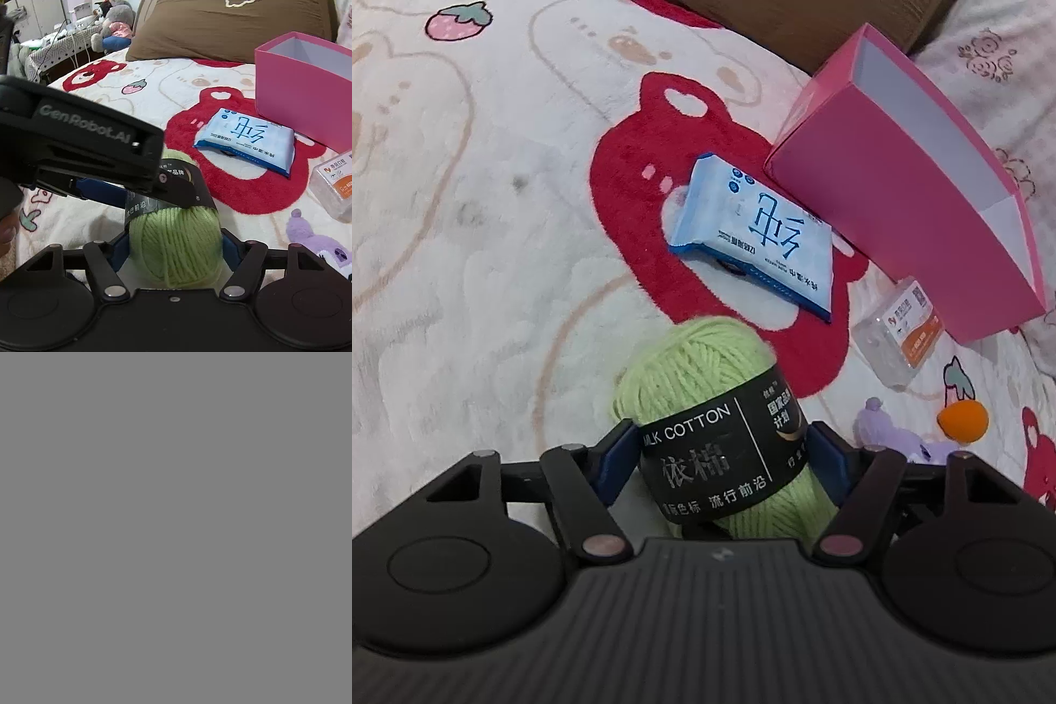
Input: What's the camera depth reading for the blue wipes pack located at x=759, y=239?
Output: 24.6 cm.
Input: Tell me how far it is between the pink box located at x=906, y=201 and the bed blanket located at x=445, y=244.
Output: 30.3 cm.
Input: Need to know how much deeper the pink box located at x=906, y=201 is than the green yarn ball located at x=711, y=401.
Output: 12.0 cm.
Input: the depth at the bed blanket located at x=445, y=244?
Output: 16.5 cm.
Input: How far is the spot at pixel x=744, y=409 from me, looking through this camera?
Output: 14.2 cm.
